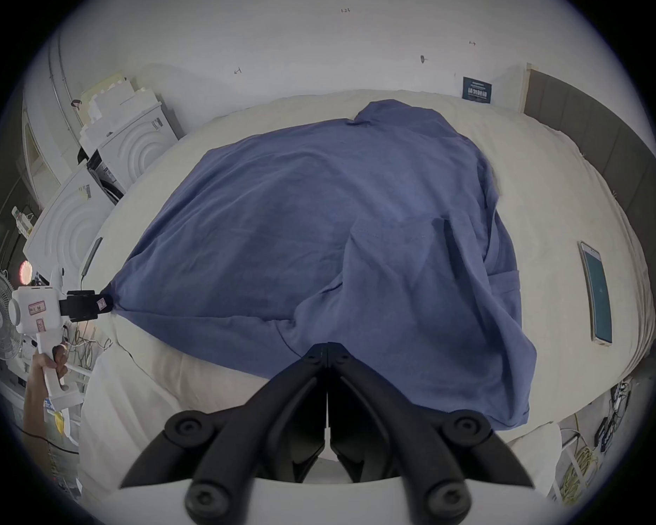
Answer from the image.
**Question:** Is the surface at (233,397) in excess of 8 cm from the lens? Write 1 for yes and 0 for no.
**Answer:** 1

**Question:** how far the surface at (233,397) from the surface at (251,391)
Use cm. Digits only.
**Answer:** 2.3

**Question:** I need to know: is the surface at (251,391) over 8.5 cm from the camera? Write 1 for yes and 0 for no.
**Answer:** 1

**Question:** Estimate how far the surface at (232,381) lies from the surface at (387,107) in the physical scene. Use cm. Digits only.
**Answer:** 50.8

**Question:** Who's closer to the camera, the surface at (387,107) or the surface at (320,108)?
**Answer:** surface at (387,107)

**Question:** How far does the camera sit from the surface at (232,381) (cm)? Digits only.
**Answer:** 14.7

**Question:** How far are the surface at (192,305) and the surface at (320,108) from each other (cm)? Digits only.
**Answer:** 62.8

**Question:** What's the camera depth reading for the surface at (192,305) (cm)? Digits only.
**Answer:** 19.0

